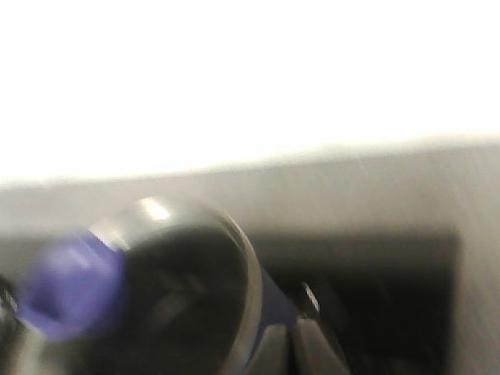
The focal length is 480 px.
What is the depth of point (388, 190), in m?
0.482
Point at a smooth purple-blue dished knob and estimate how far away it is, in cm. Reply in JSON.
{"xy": [71, 292], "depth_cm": 26.4}
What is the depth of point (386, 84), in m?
0.433
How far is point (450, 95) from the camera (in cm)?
42.6
